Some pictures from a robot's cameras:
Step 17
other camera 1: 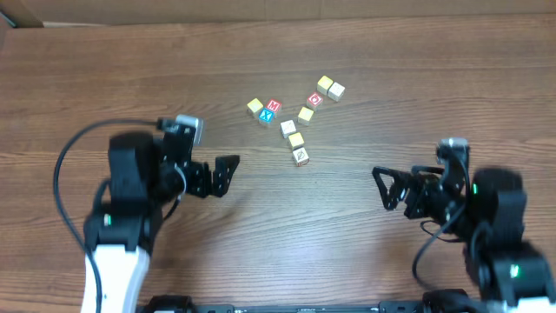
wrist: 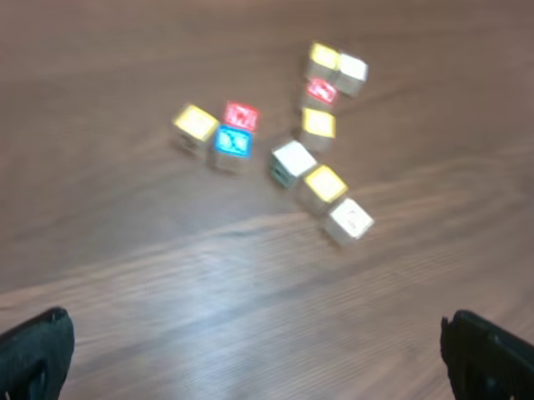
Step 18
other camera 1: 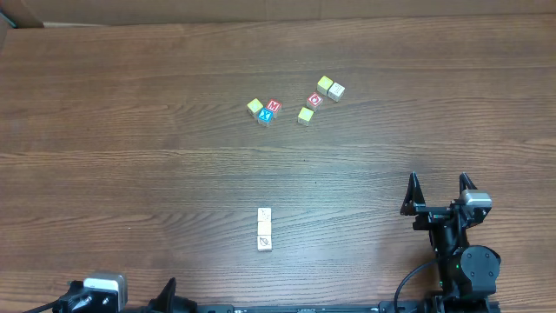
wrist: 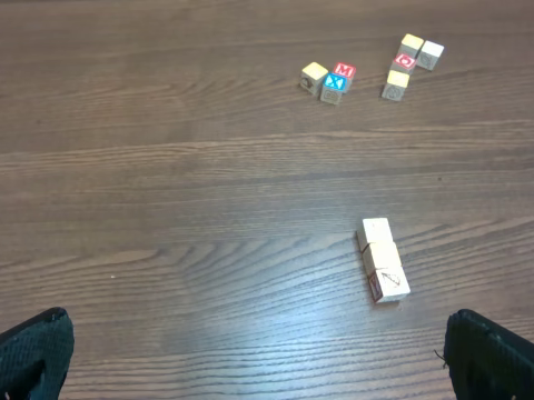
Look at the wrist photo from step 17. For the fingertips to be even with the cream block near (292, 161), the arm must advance 0.258 m.
